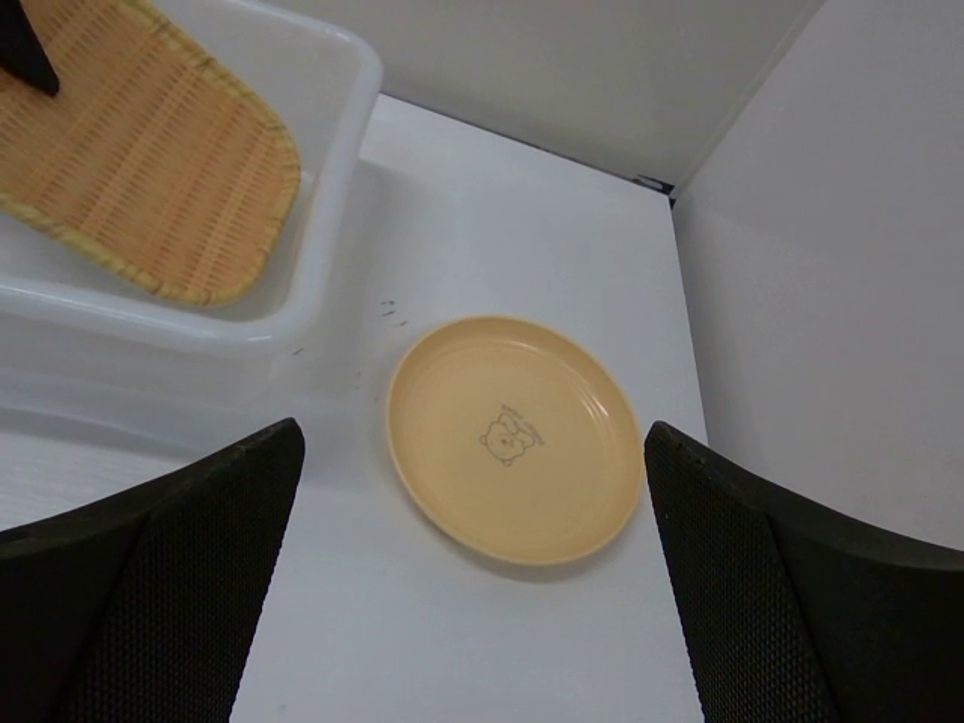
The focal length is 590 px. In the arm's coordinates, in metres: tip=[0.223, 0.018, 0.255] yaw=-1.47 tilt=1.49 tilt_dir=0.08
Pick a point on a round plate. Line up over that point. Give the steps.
Round plate: pixel (517, 443)
Where the gripper would land: (357, 625)
Error right in the image ≈ 0.100 m
Error up in the image ≈ 0.135 m
Image right, in the arm's axes = (cos(yaw), sin(yaw)) = (cos(-1.47), sin(-1.47)) = (0.101, -0.995)
Image up, in the arm's axes = (-sin(yaw), cos(yaw)) = (0.995, 0.101)
Move = error right × image right + error up × image up = 0.100 × (0.101, -0.995) + 0.135 × (0.995, 0.101) = (0.144, -0.086) m
Target = tip + move = (0.223, 0.018) + (0.144, -0.086) = (0.367, -0.068) m
Distance to move = √(0.144² + (-0.086)²) = 0.168 m
Lined up before the move (within 0.02 m)? 0.168 ≥ 0.02, so no
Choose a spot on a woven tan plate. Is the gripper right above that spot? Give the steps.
Woven tan plate: pixel (158, 169)
Where the gripper would land: (357, 625)
Error right in the image ≈ -0.177 m
Error up in the image ≈ 0.256 m
Image right, in the arm's axes = (cos(yaw), sin(yaw)) = (cos(-1.47), sin(-1.47)) = (0.101, -0.995)
Image up, in the arm's axes = (-sin(yaw), cos(yaw)) = (0.995, 0.101)
Move = error right × image right + error up × image up = -0.177 × (0.101, -0.995) + 0.256 × (0.995, 0.101) = (0.237, 0.202) m
Target = tip + move = (0.223, 0.018) + (0.237, 0.202) = (0.460, 0.220) m
Distance to move = √(0.237² + 0.202²) = 0.311 m
Lined up (within 0.02 m)? 0.311 ≥ 0.02, so no
